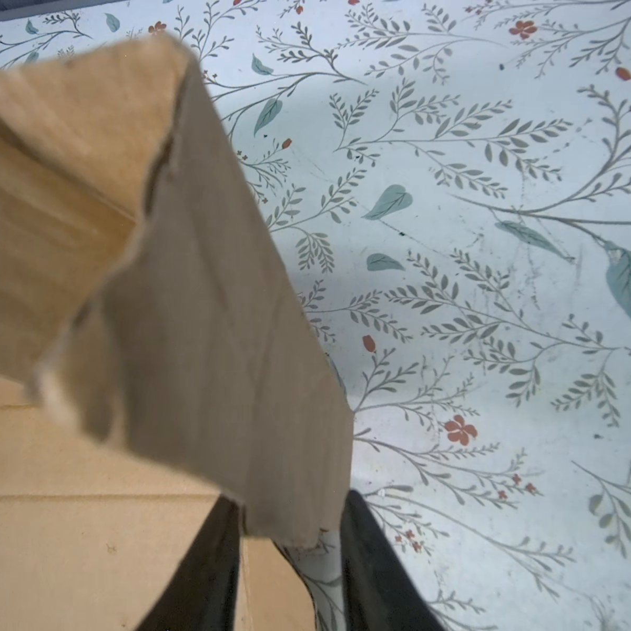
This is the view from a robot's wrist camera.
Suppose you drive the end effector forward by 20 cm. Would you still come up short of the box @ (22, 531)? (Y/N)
N

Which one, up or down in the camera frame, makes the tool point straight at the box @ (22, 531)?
Shift down, then it points at the box @ (22, 531).

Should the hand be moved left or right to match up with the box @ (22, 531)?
The answer is left.

